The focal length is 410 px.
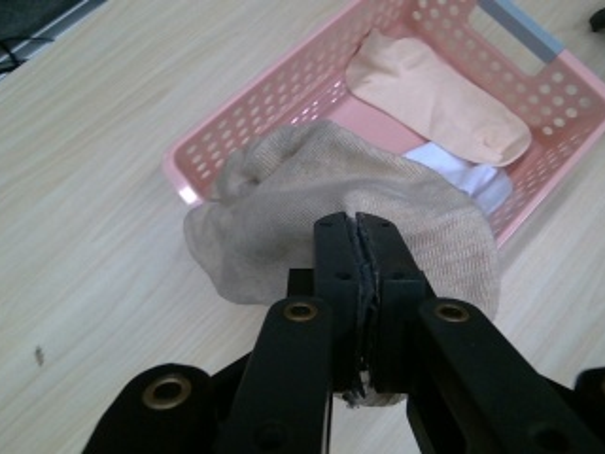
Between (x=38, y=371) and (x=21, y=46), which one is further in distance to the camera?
(x=21, y=46)

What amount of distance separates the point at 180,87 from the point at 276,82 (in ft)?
0.39

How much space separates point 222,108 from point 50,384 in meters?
0.26

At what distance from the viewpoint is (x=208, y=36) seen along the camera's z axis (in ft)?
1.33

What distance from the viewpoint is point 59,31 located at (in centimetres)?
110.4

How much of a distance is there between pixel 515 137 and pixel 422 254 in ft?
1.04

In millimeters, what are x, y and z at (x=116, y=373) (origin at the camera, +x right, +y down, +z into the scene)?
(-150, 118, 333)

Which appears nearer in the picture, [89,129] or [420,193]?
[420,193]

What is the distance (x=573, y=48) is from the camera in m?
0.42

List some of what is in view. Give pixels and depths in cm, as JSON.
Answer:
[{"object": "beige sock", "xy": [331, 207], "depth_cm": 13.2}, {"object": "pink basket", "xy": [199, 150], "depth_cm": 31.2}, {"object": "white cloth", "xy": [467, 174], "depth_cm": 35.0}, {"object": "peach sock", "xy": [439, 93], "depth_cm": 39.2}]

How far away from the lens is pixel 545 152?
37.1 centimetres

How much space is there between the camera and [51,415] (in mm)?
325

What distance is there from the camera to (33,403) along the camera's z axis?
0.33 meters

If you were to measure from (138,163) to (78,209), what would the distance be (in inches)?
2.53

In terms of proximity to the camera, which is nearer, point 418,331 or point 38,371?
point 418,331

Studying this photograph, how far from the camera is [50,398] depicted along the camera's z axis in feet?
1.08

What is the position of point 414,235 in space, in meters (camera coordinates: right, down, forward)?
(0.035, 0.003, 0.126)

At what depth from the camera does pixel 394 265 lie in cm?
8.6
